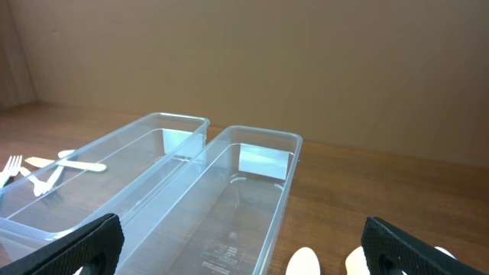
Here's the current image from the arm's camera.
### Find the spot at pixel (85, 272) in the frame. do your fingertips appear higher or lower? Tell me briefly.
In the frame, the fingertips appear higher than the spot at pixel (85, 272).

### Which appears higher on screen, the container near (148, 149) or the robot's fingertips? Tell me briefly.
In the photo, the container near (148, 149) appears higher than the robot's fingertips.

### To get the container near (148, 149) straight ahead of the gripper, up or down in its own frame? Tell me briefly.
Move down.

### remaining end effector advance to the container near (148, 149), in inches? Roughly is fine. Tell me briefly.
15 inches along the approach axis.

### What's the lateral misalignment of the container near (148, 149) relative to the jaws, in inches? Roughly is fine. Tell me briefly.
8 inches to the left, roughly.

